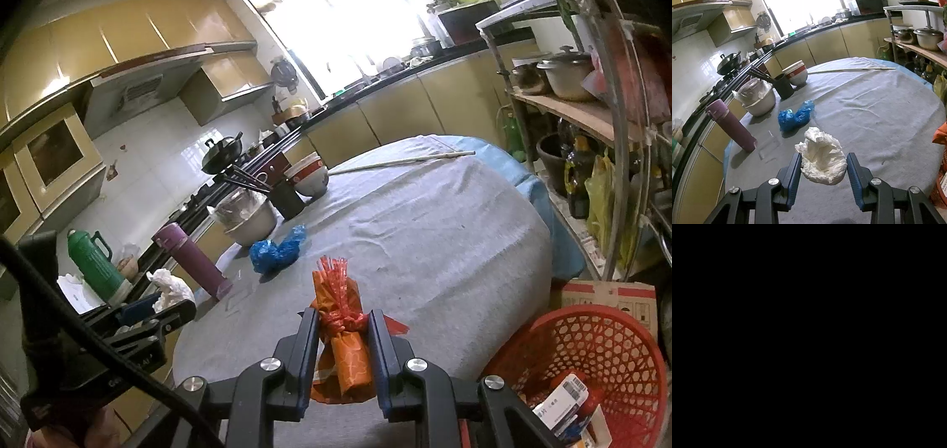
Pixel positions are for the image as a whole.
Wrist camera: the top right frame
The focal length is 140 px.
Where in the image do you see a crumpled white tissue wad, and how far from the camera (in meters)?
[823,162], 0.107 meters

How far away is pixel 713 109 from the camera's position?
331mm

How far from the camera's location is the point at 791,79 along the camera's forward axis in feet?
2.04

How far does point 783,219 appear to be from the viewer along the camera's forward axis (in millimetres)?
220

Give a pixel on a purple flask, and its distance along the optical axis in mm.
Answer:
[732,125], 385 mm

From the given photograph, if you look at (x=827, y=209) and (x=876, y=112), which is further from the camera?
(x=876, y=112)

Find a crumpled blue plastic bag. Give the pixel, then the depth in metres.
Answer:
[796,117], 0.422 metres

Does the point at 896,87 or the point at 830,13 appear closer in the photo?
the point at 896,87

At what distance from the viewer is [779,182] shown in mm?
76

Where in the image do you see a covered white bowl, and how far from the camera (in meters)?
[758,103], 0.553 meters

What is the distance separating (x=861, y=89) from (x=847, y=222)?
41.3 cm

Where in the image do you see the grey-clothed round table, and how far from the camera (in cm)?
(878, 112), 34.2 cm

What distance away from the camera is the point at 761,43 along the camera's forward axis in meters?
1.73

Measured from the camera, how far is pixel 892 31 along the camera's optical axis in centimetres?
74.0

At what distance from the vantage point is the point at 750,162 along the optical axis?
1.316ft

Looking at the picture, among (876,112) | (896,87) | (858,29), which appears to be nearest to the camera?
(876,112)

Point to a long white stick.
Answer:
(851, 69)

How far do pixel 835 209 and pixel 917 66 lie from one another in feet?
3.81

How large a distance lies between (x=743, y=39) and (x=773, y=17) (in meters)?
0.59

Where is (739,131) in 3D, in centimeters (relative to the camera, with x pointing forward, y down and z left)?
(40.4, 6.1, 23.8)

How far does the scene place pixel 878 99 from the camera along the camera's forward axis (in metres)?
0.38

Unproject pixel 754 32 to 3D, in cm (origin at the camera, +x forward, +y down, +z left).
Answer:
(178.3, -128.5, 91.6)

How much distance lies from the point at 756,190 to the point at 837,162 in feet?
0.22
